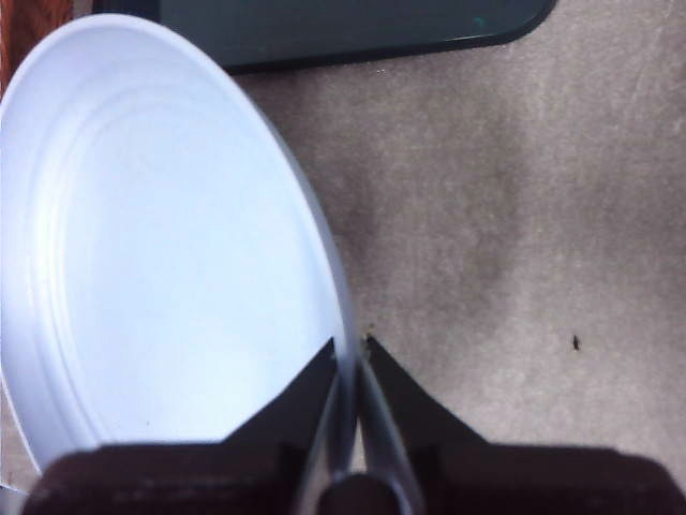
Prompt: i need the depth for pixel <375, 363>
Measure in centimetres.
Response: 11.1 centimetres

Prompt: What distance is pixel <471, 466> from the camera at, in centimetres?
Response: 5.5 centimetres

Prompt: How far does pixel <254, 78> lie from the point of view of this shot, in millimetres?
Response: 262 millimetres

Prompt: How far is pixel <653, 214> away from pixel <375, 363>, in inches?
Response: 5.4 inches

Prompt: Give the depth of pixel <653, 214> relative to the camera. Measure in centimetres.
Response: 18.5 centimetres

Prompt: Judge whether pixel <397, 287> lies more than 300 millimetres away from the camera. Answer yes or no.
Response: No

